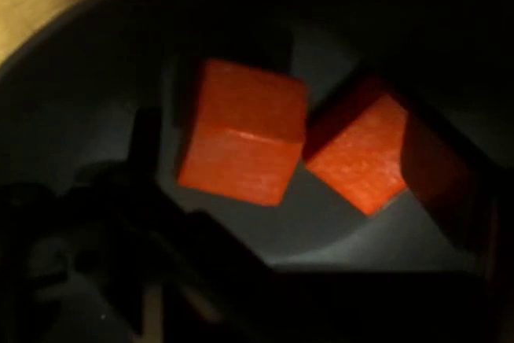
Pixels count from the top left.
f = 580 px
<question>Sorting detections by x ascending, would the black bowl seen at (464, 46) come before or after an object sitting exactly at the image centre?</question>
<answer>after</answer>
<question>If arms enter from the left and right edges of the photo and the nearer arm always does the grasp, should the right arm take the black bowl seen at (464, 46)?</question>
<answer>yes</answer>
